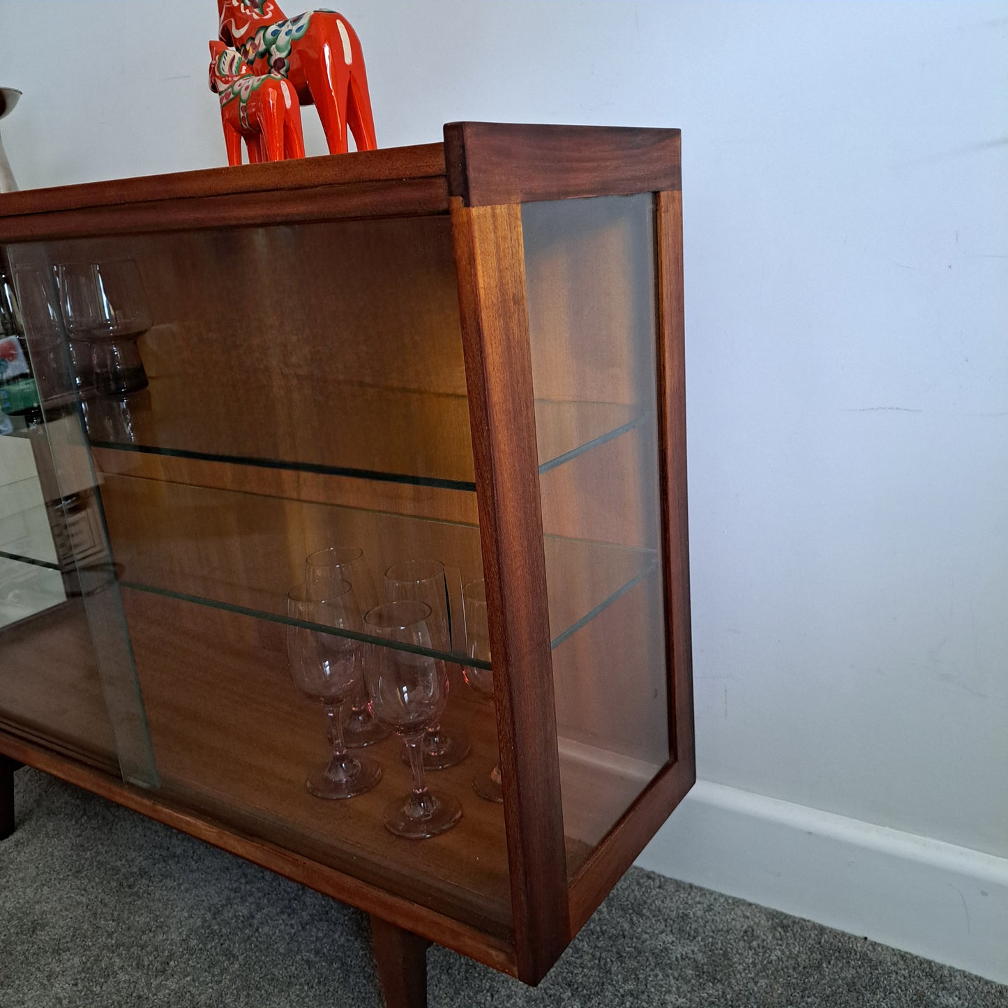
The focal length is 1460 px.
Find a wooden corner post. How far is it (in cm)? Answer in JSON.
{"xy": [512, 568], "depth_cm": 89.6}
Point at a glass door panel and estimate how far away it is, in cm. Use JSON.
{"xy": [283, 484], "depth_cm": 120.2}
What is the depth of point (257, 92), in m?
0.990
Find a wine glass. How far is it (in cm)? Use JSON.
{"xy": [408, 709], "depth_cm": 106.3}
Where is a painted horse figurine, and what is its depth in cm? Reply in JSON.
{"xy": [255, 109], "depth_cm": 99.3}
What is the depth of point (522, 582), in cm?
90.4
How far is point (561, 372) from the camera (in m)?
0.937
